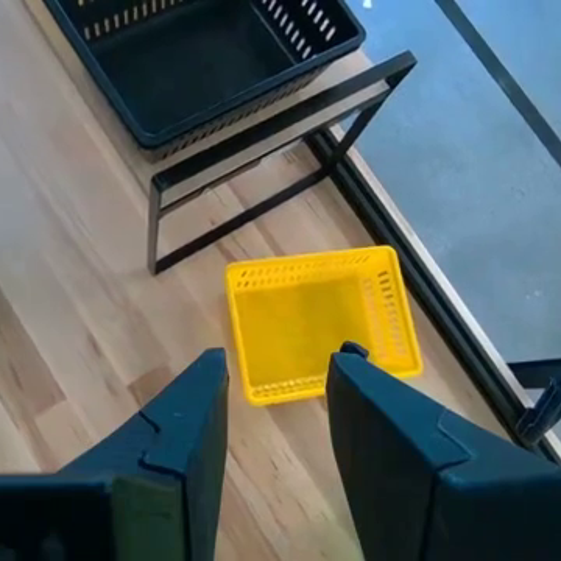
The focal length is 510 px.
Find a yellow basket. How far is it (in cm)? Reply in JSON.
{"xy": [320, 301], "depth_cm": 47.2}
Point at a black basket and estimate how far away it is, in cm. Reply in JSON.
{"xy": [190, 61], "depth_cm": 34.5}
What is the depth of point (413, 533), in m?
0.07
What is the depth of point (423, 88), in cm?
167.3
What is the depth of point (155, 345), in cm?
43.3
